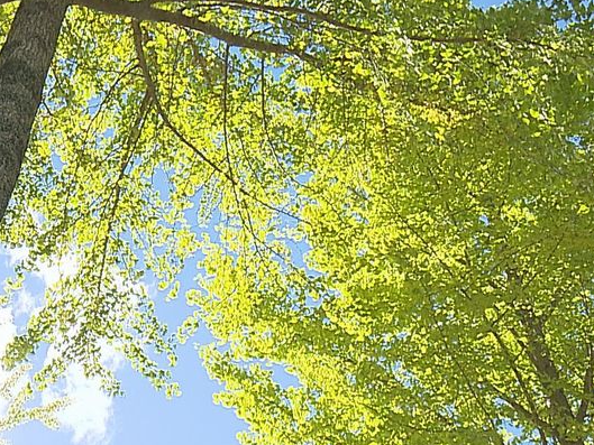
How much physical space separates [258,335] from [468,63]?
13.5ft

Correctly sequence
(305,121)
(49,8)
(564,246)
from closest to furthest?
(49,8), (564,246), (305,121)

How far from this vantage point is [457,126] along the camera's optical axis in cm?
558

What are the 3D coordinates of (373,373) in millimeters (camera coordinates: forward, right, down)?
(6793, 626, 1284)

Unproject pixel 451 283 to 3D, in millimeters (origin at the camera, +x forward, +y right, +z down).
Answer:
(6387, 1188, 477)

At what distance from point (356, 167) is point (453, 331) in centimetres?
168

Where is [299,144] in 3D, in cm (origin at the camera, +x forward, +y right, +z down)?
(731, 0, -72)

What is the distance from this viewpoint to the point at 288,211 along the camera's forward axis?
7.96m

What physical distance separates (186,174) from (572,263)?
3.73 meters

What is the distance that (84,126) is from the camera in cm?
782

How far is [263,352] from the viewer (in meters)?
8.04

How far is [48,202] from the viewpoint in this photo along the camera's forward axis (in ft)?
24.3

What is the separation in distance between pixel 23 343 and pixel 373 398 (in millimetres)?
3025

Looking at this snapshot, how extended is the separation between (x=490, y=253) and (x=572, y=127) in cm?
211

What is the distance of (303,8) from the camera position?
5.54 metres

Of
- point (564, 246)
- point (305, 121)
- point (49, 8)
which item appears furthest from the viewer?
point (305, 121)

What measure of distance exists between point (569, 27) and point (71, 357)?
4920mm

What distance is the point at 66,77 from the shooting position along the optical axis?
7.59 m

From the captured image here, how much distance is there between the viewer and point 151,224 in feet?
26.3

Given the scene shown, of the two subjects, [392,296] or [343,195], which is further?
[343,195]

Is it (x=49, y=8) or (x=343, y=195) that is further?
(x=343, y=195)

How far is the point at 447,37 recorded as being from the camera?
496cm

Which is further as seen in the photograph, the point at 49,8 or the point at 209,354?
the point at 209,354
